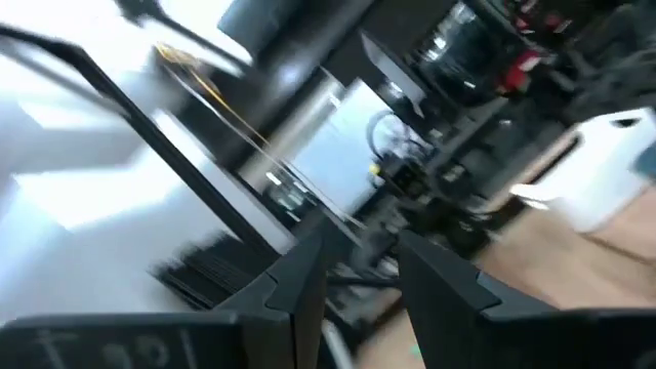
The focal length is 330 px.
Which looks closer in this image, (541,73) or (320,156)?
(541,73)

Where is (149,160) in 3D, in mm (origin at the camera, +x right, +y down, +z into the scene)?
(-1985, -251, 3538)

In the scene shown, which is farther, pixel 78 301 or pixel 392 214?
pixel 78 301

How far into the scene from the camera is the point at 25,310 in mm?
2380

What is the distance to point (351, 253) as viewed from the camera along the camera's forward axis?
2231 mm

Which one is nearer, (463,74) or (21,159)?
(21,159)

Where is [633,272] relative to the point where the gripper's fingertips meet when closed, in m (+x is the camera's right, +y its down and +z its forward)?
(0.343, 0.086, 0.280)

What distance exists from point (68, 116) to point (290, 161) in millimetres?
1994

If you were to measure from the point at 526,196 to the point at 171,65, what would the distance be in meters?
4.011

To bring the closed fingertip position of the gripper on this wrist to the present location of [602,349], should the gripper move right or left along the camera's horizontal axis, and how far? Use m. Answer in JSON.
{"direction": "right", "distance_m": 0.019}

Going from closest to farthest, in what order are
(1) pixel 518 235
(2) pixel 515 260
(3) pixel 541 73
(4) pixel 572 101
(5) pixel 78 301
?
1. (2) pixel 515 260
2. (1) pixel 518 235
3. (3) pixel 541 73
4. (5) pixel 78 301
5. (4) pixel 572 101

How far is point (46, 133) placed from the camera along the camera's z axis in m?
2.401

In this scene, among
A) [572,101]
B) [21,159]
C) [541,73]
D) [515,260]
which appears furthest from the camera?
[572,101]

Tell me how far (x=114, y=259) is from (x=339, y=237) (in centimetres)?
201.8

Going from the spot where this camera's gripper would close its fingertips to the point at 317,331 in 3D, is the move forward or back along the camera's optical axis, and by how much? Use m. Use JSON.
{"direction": "back", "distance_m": 0.023}

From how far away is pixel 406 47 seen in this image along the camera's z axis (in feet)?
11.834

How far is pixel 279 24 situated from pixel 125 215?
8.307ft

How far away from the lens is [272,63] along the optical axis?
375.9cm

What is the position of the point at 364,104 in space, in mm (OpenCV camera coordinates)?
(319, -852, 3551)

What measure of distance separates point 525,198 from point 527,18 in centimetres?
199.0

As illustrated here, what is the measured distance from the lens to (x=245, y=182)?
400.0 cm

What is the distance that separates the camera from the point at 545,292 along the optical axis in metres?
0.473

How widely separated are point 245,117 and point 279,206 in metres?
1.116

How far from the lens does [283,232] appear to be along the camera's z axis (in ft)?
12.779

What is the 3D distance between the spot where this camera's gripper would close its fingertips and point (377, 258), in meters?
1.117

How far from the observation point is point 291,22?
12.085ft

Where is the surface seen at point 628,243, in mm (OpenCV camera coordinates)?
(381, 77, 427)
